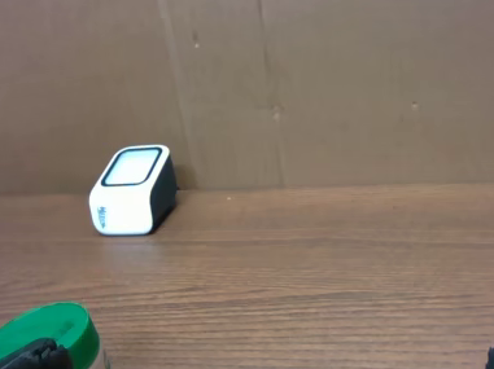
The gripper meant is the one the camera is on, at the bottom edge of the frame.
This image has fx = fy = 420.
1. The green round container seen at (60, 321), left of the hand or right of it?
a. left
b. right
a.
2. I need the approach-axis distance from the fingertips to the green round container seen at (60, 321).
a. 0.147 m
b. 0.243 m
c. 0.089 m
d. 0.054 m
a.
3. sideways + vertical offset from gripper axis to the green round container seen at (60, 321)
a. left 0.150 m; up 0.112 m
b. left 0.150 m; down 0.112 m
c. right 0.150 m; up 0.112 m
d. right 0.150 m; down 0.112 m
b.
